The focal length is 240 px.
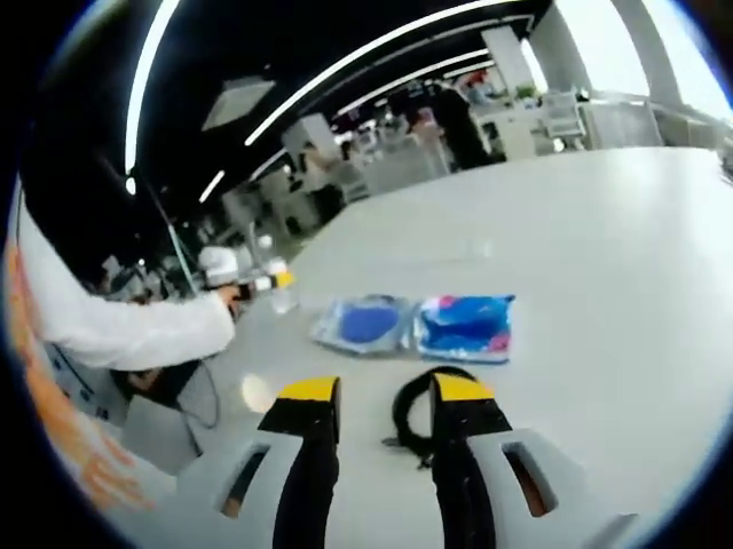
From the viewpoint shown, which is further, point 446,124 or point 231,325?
point 446,124

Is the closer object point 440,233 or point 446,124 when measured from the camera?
point 440,233

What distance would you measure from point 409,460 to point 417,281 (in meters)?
0.320

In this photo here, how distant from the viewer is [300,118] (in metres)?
3.799

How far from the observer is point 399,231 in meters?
0.686

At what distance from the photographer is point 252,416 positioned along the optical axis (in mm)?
332

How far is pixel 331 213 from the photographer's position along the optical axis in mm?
3839

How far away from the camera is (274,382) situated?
390mm

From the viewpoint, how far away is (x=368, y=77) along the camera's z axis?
3.760m

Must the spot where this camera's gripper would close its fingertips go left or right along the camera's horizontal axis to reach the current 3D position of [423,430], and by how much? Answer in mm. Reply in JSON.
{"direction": "right", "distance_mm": 37}

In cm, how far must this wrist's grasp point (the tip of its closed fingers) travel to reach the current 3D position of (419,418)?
16.9

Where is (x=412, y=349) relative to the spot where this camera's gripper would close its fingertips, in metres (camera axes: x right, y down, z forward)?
(0.036, 0.063, 0.206)

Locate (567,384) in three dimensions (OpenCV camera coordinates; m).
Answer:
(0.203, 0.128, 0.181)

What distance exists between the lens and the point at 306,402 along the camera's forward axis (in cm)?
7.9

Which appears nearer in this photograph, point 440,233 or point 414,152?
point 440,233

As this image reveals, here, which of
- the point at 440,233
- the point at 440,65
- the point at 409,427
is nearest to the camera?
the point at 409,427

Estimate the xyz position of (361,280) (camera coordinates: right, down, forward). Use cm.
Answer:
(-4.3, 3.1, 56.0)

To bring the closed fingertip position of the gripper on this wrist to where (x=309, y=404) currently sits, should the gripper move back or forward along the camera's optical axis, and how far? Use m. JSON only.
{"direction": "back", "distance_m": 0.050}

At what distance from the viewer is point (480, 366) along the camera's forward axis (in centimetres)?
26.2

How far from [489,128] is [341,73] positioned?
3.137 meters

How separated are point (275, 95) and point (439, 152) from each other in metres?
3.755

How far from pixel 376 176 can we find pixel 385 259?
0.746 meters

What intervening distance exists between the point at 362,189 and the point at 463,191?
249.6 cm

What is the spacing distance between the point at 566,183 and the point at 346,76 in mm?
4900

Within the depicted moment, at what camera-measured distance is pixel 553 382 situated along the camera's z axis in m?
0.194

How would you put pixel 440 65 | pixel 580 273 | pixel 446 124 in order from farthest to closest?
pixel 440 65 → pixel 446 124 → pixel 580 273

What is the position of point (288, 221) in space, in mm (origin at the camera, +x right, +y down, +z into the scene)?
(-1858, -932, 4597)
